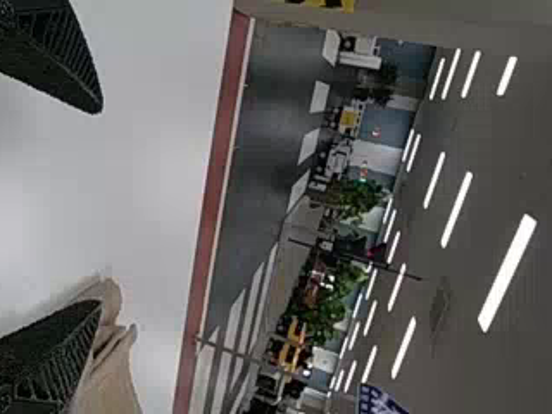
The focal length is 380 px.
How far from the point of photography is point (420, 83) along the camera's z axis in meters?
13.105

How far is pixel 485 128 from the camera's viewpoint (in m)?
5.895

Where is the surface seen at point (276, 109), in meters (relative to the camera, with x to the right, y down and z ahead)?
(0.002, -1.134, 4.354)

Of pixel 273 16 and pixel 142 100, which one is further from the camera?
pixel 273 16

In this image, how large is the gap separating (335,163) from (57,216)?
9.352m

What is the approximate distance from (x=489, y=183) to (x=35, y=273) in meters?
5.713

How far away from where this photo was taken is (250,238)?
4.753 m

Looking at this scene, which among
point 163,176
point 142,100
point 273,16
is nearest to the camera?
point 142,100

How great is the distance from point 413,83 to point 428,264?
8.492 metres

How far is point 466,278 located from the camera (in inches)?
193.02

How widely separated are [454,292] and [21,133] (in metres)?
5.689

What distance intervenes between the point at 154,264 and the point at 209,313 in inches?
140.78

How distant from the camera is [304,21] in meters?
2.378

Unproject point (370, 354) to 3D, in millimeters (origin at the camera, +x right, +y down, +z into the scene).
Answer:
(2174, 3447, 8872)

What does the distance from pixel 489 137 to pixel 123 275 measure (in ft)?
20.456

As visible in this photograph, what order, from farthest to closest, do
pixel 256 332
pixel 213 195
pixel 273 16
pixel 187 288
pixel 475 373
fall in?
pixel 256 332
pixel 475 373
pixel 213 195
pixel 273 16
pixel 187 288

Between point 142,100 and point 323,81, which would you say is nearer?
point 142,100

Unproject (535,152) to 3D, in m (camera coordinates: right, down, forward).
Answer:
(2.666, -0.561, 4.010)

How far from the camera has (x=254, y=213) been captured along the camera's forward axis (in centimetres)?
460.7

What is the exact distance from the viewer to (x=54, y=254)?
0.917 feet

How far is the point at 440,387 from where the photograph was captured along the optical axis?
464.9 centimetres

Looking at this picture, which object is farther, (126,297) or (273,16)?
(273,16)

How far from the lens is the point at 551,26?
1.621m
